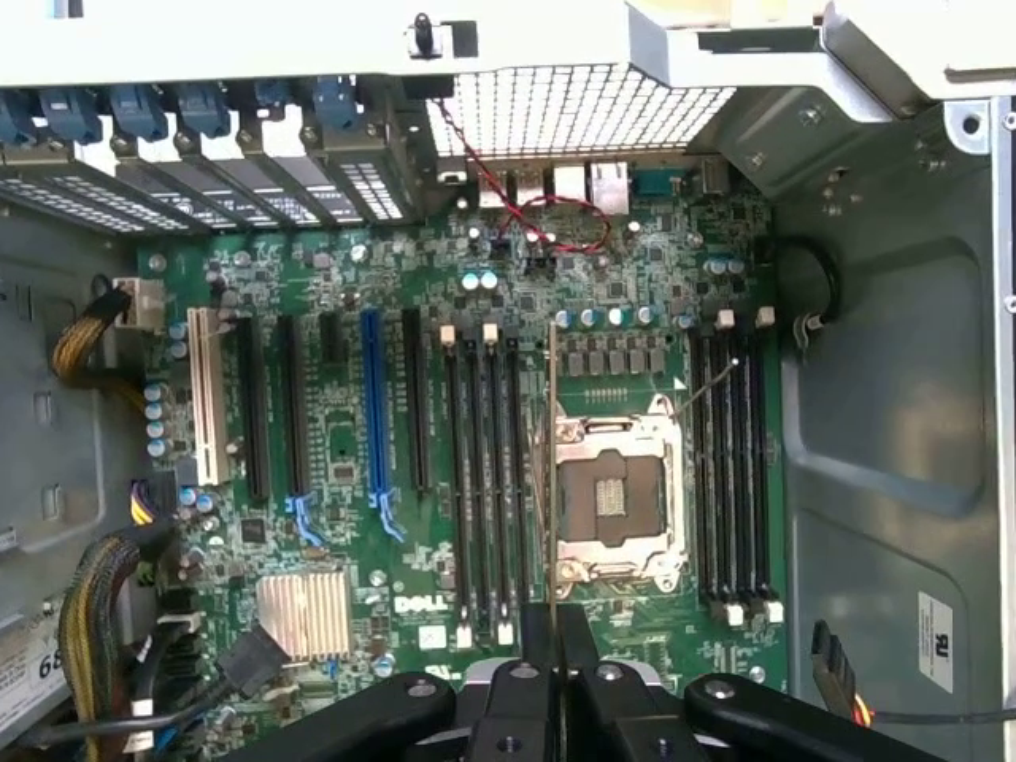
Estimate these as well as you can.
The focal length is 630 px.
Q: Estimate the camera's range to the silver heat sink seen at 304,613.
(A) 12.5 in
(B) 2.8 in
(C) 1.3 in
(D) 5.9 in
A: (A) 12.5 in
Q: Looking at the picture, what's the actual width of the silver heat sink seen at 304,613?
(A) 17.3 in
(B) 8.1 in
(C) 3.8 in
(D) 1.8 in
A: (D) 1.8 in
